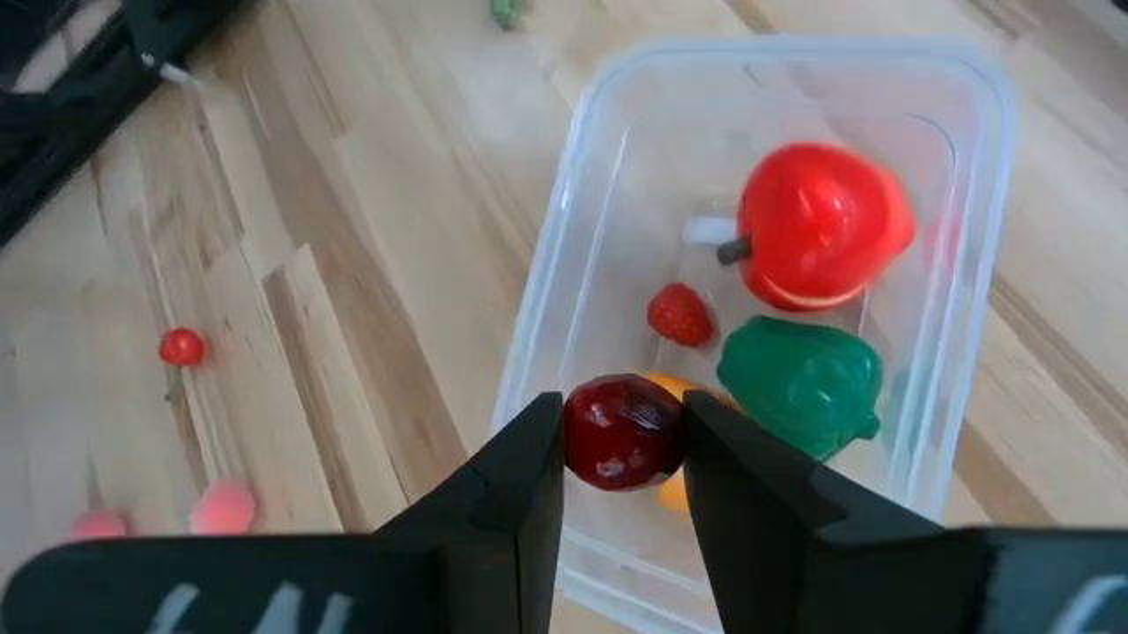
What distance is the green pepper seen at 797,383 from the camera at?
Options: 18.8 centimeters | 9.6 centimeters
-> 18.8 centimeters
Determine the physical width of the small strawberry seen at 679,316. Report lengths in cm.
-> 3.0 centimeters.
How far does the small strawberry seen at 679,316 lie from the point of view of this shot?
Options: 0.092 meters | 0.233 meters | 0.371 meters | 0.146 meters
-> 0.233 meters
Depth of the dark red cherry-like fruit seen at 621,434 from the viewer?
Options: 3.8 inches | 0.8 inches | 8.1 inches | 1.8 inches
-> 3.8 inches
